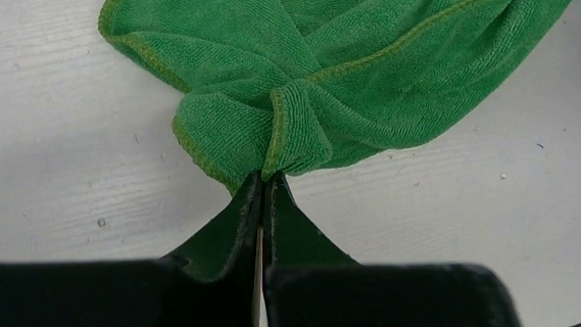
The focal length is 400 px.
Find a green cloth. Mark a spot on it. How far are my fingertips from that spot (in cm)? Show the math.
Where the fingertips would meet: at (268, 176), depth ~ 14.8 cm
Green cloth: at (335, 71), depth ~ 20.6 cm
Forward = object depth - fingertip depth = 20.6 - 14.8 = 5.8 cm
Right of the fingertips ~ 3.1 cm
Down from the fingertips ~ -4.5 cm
Straight-line distance = sqrt(forward**2 + right**2 + down**2) = sqrt(5.8**2 + 3.1**2 + (-4.5)**2) = 8.0 cm
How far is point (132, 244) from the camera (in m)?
0.205
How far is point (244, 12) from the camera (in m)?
0.207
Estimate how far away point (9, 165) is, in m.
0.190
